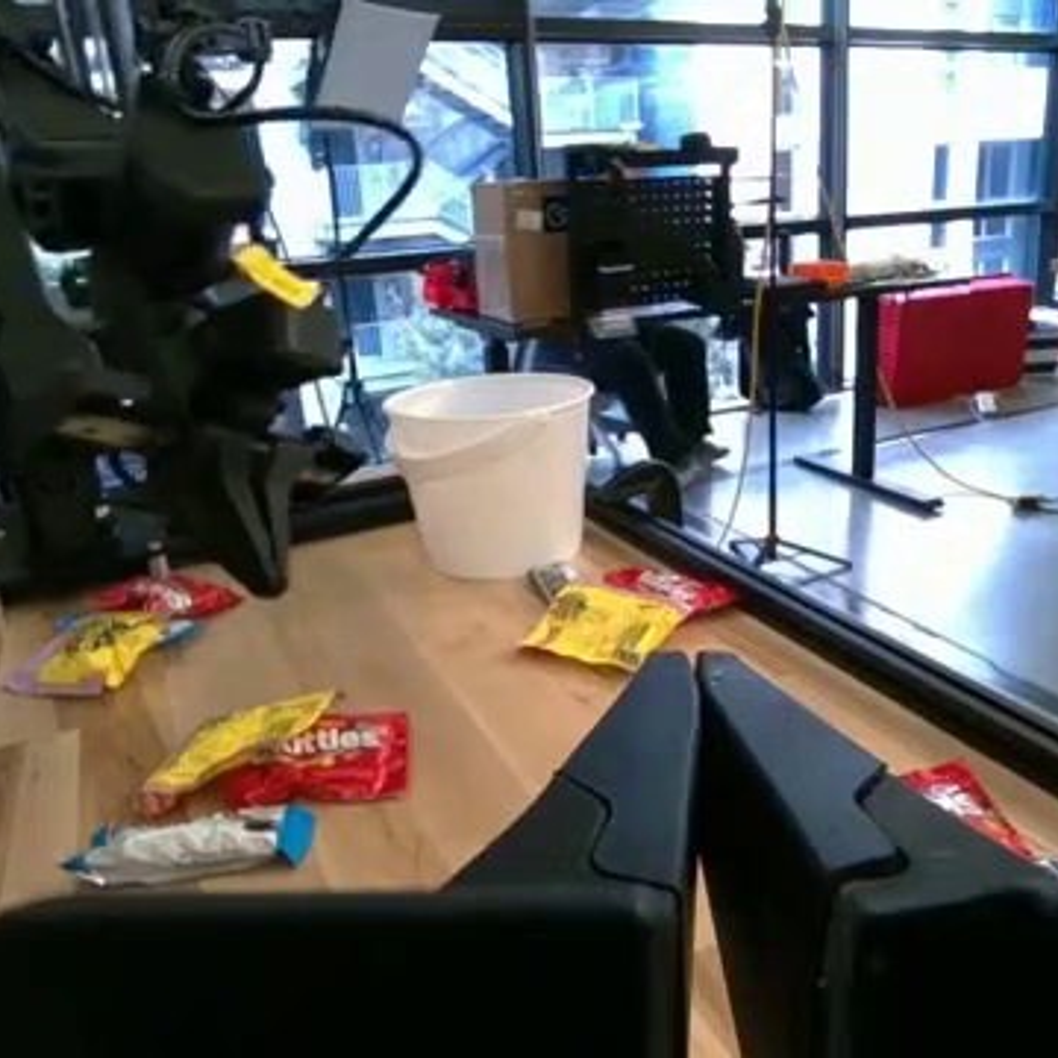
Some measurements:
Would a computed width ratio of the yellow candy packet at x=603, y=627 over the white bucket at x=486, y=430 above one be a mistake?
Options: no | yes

yes

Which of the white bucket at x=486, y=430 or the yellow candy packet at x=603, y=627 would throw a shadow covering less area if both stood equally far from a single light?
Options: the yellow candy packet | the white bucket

the yellow candy packet

